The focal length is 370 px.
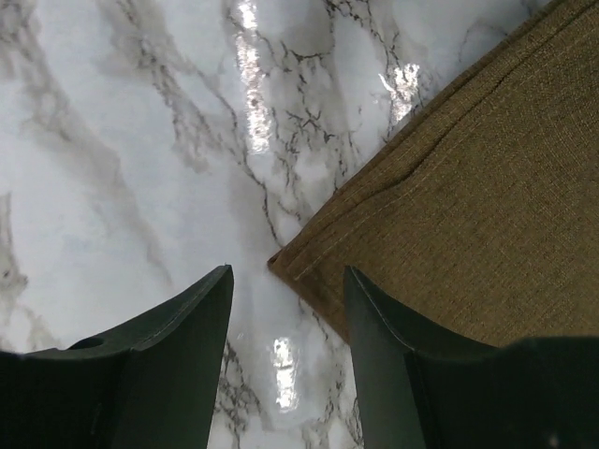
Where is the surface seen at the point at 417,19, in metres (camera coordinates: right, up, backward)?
(0.059, 0.107, -0.185)

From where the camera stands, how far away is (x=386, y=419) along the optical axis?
76mm

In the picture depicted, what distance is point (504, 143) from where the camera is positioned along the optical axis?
186 millimetres

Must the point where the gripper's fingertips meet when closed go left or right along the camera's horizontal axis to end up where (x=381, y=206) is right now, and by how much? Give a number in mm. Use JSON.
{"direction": "right", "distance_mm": 47}

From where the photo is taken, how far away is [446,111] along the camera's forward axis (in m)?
0.18

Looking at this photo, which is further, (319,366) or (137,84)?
(319,366)

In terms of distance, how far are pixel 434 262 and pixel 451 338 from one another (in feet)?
0.40

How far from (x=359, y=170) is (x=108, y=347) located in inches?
5.71

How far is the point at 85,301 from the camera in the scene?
19.0 cm

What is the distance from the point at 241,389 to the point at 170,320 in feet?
0.42

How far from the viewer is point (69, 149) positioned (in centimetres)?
18.2

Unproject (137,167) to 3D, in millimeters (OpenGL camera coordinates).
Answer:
(-83, 31, -185)

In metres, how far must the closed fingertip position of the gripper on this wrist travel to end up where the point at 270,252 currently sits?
0.04

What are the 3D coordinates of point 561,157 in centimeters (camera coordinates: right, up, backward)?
(13.8, 3.8, -19.2)

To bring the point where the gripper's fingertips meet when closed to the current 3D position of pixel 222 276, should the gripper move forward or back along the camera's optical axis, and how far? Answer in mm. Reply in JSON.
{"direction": "back", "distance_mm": 18}

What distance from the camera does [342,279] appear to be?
0.19 meters

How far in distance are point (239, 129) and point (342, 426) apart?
17.2 cm

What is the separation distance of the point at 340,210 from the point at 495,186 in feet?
0.28

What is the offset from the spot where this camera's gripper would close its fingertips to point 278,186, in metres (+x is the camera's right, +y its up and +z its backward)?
(-0.006, 0.041, -0.040)

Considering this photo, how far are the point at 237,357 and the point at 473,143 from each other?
16.6cm

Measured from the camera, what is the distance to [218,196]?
0.19m

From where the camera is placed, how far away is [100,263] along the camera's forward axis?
18.8 cm

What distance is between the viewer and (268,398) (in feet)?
0.66
